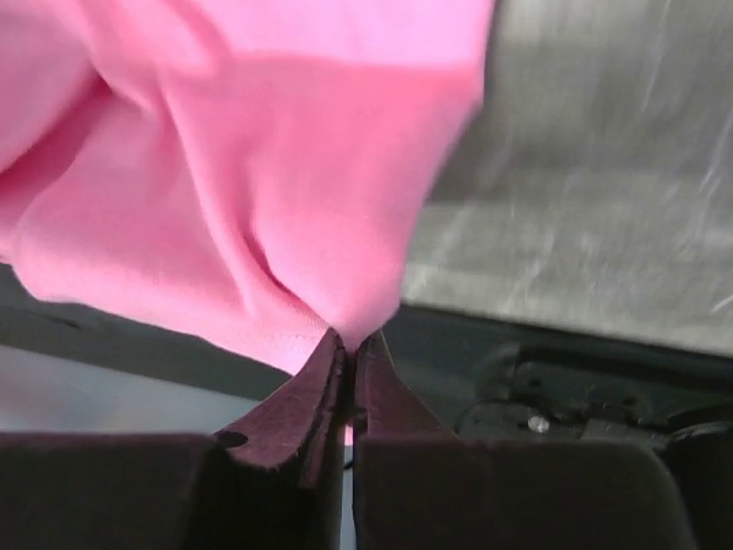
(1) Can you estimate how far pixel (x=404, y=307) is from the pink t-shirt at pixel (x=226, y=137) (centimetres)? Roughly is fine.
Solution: around 11 cm
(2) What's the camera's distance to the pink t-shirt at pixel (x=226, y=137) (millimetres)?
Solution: around 175 mm
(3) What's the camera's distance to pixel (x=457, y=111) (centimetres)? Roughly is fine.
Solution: around 16 cm
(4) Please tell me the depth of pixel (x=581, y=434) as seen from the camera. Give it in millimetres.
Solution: around 257 mm
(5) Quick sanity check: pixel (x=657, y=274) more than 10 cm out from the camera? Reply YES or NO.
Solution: YES
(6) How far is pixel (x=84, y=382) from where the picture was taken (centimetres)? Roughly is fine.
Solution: around 41 cm
